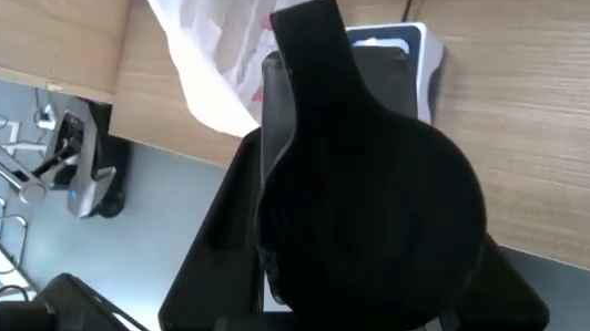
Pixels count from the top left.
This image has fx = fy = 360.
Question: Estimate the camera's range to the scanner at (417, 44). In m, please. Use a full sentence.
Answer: The camera is separated from the scanner at (417, 44) by 0.34 meters.

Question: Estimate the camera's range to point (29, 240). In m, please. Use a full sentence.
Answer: The camera is separated from point (29, 240) by 2.50 meters.

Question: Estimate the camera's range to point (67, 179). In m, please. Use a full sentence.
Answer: The camera is separated from point (67, 179) by 1.82 meters.

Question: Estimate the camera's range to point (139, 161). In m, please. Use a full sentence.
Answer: The camera is separated from point (139, 161) by 1.86 meters.

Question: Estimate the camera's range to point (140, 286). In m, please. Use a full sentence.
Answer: The camera is separated from point (140, 286) by 1.75 meters.

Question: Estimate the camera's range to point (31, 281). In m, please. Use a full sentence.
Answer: The camera is separated from point (31, 281) by 2.42 meters.

